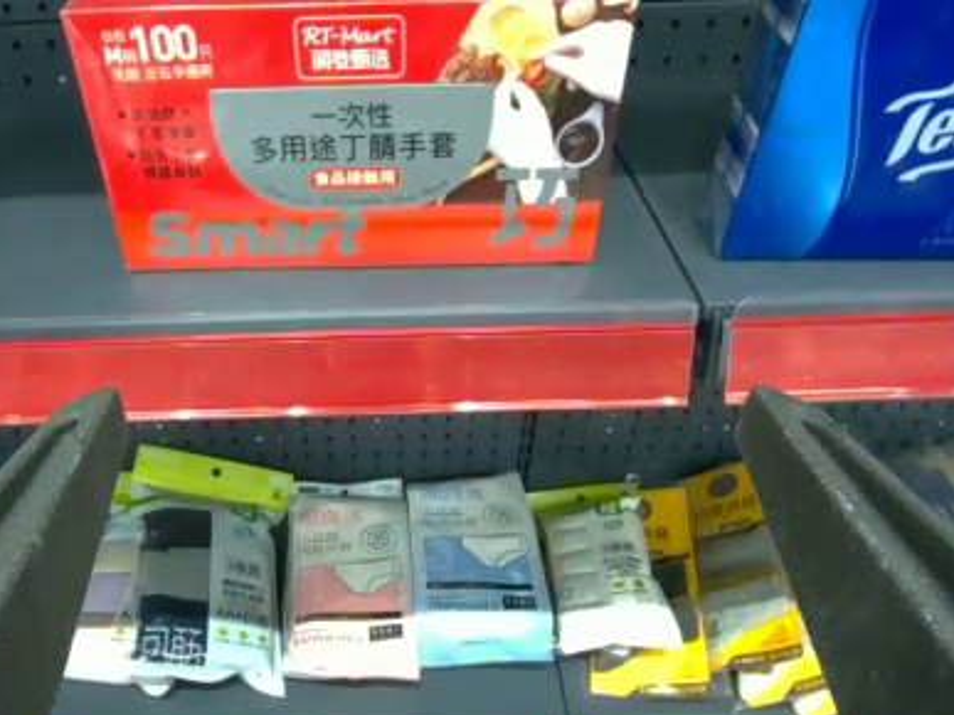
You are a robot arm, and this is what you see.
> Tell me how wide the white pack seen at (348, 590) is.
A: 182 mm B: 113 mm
B
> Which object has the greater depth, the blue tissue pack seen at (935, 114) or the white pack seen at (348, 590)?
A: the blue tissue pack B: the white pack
B
